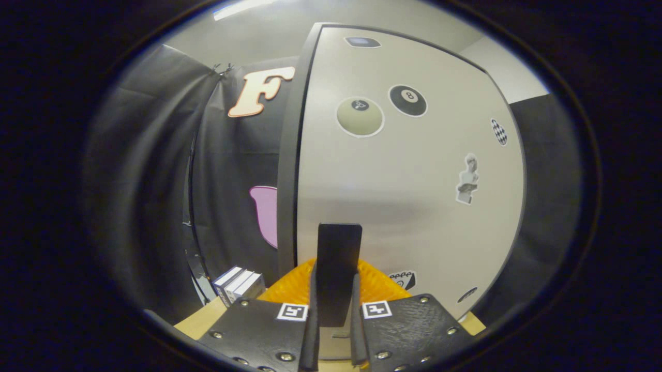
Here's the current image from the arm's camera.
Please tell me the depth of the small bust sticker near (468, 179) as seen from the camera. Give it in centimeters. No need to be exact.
That's 15 cm.
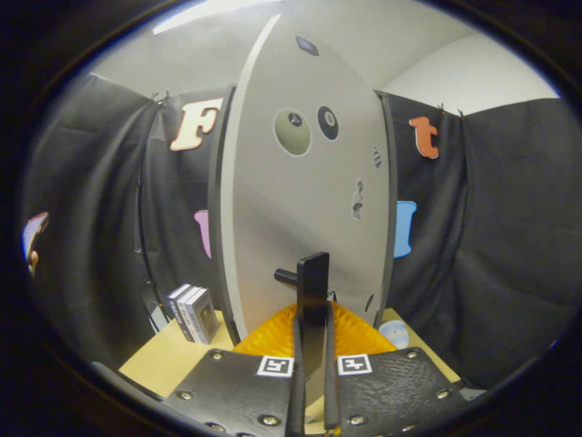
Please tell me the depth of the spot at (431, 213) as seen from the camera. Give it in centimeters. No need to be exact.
That's 82 cm.
